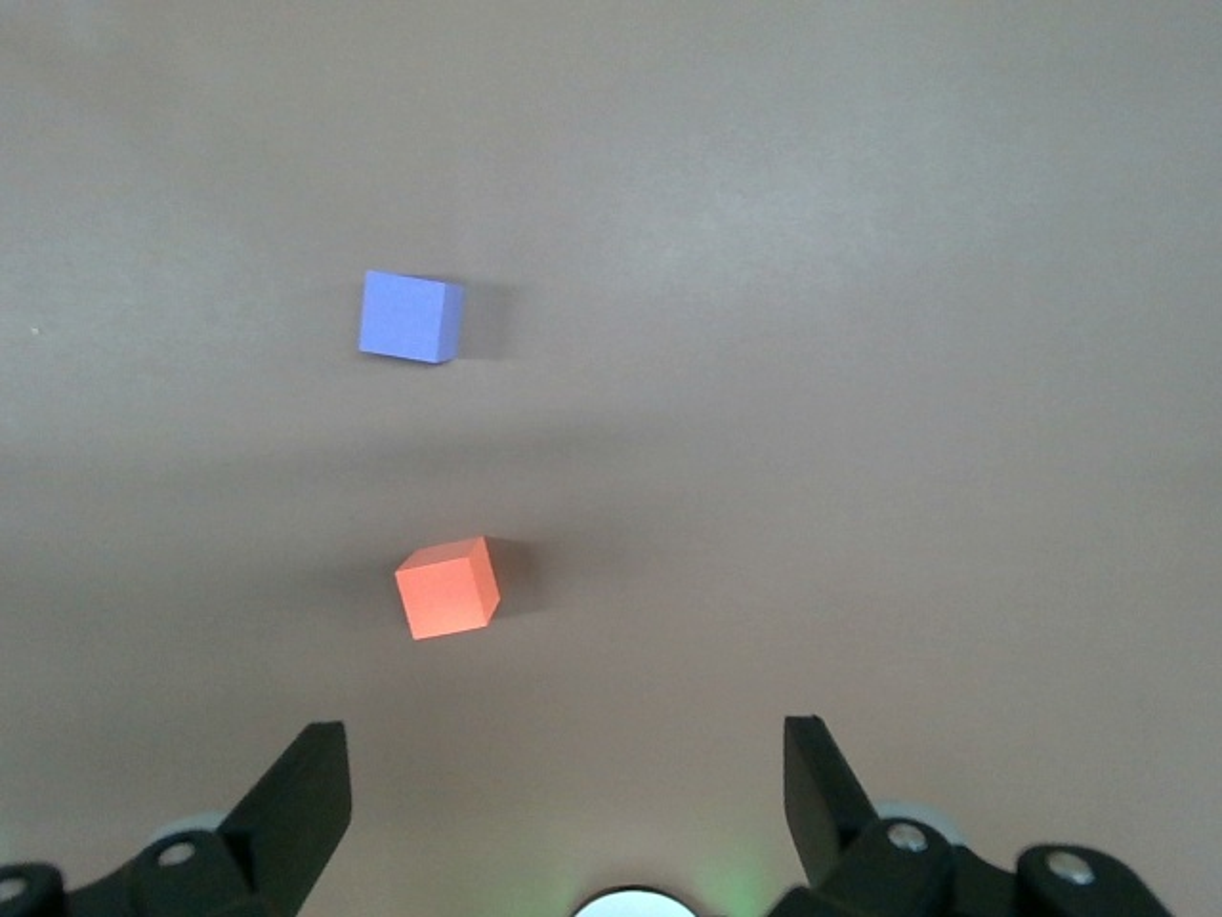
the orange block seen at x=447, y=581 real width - 8cm
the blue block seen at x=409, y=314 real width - 8cm
